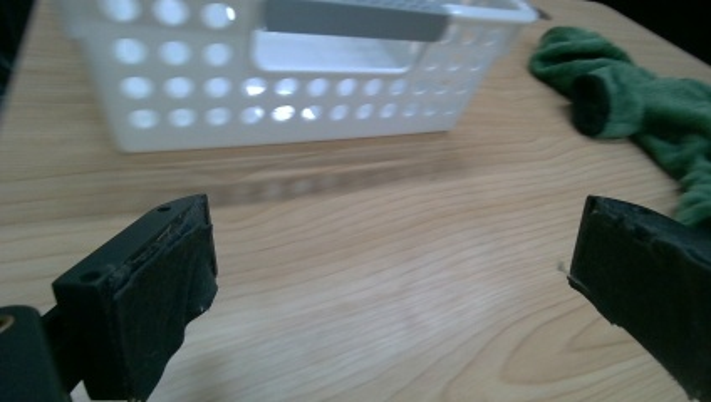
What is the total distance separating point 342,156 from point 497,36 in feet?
0.330

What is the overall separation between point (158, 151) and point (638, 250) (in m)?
0.180

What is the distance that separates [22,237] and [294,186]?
10.3 centimetres

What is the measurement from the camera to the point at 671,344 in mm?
65

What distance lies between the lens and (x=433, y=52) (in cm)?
17.8

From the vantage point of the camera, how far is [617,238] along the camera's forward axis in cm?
7.5

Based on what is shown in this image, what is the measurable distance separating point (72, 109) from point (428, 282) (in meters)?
0.186

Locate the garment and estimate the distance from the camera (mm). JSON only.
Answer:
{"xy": [638, 101], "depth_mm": 289}

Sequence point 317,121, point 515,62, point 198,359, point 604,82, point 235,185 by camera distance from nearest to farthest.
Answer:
point 198,359 < point 235,185 < point 317,121 < point 604,82 < point 515,62

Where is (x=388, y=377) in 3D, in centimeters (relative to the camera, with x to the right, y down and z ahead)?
(1.1, 6.2, 12.8)

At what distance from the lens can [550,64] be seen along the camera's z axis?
350mm

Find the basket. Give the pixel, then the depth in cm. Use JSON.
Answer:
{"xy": [287, 76], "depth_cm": 15.9}

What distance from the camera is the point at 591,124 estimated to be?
0.939 ft

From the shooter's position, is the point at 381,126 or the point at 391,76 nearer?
the point at 391,76

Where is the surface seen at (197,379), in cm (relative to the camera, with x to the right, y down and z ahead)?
(-5.0, 5.6, 11.3)

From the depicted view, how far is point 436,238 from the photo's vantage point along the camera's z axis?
0.177 m

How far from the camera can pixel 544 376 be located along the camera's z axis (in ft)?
0.469

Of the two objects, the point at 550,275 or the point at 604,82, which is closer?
the point at 550,275

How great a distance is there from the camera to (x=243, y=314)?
0.427 ft
